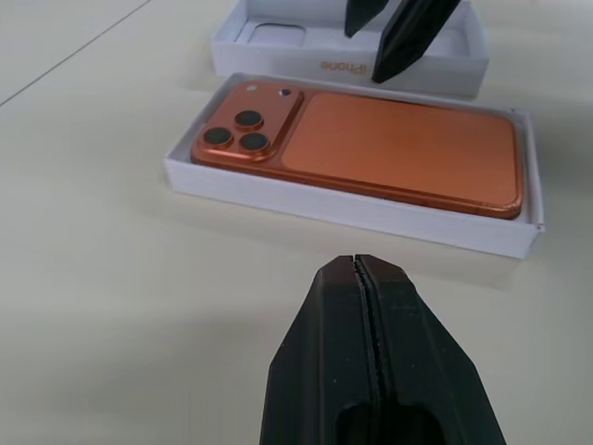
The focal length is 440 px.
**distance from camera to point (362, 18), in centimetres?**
27.2 centimetres

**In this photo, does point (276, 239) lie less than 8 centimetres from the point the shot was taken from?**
no

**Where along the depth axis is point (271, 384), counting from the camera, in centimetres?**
6.4 centimetres

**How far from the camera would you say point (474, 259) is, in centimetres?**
19.3 centimetres

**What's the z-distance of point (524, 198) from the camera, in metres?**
0.183 metres

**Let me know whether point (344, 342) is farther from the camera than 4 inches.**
no

